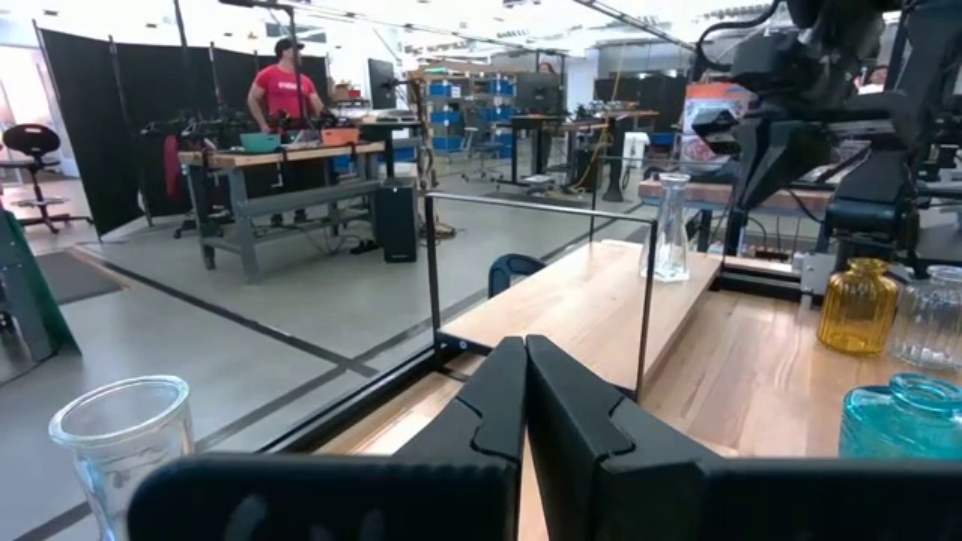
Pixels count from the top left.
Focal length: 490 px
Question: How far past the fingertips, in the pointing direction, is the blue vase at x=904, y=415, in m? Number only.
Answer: 0.143

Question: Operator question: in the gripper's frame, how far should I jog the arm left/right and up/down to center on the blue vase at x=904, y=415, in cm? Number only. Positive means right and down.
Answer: 23.7, 12.0

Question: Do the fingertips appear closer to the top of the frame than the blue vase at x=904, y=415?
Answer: yes

